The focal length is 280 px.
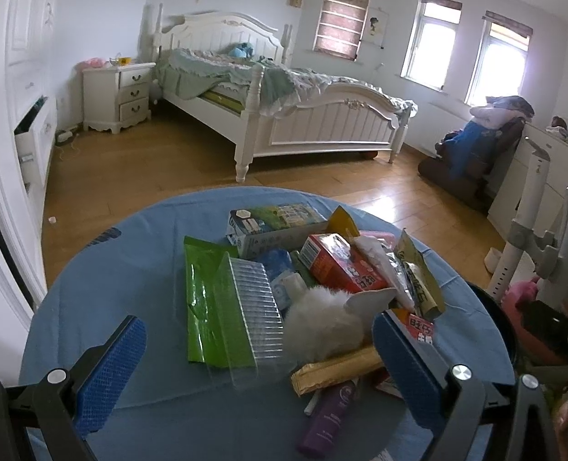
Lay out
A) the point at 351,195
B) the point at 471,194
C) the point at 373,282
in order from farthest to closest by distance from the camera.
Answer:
the point at 471,194, the point at 351,195, the point at 373,282

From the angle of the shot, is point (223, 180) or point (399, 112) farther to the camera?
point (399, 112)

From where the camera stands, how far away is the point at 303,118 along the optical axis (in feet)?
5.672

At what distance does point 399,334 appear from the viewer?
0.082m

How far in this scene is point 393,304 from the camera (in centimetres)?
24.3

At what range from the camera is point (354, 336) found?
19.2 cm

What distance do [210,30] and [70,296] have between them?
355.5cm

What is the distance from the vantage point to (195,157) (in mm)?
1825

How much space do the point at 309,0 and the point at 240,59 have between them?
1948mm

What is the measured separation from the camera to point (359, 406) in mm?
188

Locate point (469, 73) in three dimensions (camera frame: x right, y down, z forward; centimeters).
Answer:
(236.3, -195.2, 251.2)

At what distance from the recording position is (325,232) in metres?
0.316

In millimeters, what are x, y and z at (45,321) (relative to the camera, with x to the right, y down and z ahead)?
(-217, 84, 177)

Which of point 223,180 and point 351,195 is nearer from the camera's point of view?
point 223,180

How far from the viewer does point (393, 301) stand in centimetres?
24.3

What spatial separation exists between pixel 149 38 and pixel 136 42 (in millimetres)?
168

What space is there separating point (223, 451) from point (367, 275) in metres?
0.191

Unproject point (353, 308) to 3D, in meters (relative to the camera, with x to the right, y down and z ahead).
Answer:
(0.052, 0.057, 0.198)

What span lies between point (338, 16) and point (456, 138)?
2.600m

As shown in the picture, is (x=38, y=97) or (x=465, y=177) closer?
(x=38, y=97)

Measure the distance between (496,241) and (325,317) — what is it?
2525mm

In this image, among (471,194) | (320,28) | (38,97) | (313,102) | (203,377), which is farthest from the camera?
(320,28)

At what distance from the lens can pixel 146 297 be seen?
0.239 m
